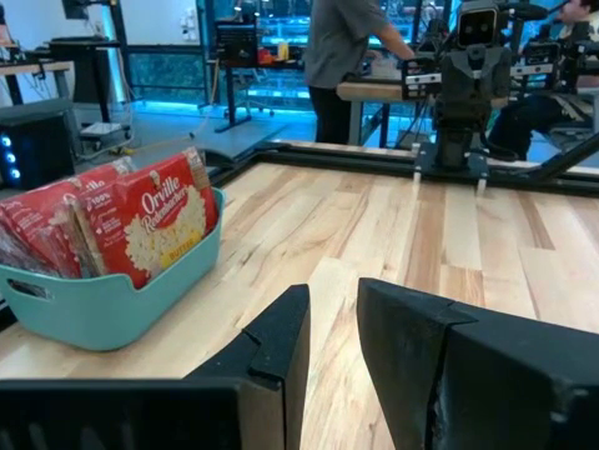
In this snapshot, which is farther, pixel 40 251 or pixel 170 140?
pixel 170 140

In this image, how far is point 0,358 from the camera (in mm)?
321

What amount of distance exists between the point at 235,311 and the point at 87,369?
0.427 ft

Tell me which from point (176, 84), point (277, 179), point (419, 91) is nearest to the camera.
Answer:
point (419, 91)

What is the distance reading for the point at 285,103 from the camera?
14.007ft

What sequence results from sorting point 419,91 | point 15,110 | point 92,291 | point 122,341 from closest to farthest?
point 92,291, point 122,341, point 419,91, point 15,110

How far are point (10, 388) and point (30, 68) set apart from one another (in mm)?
3104

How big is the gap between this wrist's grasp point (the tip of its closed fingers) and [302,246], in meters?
0.389

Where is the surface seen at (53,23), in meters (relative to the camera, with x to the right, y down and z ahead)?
(-1.938, -1.583, 3.126)

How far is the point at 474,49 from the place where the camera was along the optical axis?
0.518 m

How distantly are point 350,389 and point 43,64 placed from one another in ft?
10.039

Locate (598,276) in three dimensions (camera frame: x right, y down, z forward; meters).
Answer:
(0.321, 0.056, 0.435)

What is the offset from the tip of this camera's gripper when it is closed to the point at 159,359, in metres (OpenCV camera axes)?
(-0.122, 0.088, 0.214)

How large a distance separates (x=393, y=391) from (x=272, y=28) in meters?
4.020

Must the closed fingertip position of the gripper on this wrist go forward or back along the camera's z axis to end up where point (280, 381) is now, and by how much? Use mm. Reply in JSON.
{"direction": "back", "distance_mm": 50}

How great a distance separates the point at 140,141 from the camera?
3627 millimetres

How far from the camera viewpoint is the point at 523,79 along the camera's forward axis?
20.50 inches

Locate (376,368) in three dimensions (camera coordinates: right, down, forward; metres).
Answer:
(0.017, 0.032, 0.089)

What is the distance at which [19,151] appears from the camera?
2.591m

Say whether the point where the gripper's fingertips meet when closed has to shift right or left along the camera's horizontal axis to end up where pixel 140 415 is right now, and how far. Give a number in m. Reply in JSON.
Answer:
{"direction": "left", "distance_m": 0.023}

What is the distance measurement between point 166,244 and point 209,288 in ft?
0.248

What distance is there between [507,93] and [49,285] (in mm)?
533

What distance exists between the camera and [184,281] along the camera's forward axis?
38.6cm

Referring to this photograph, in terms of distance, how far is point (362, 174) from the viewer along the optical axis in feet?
2.483

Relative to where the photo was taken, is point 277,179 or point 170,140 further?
point 170,140

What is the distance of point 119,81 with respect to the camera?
4.214 m

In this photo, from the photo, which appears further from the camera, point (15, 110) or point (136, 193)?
point (15, 110)
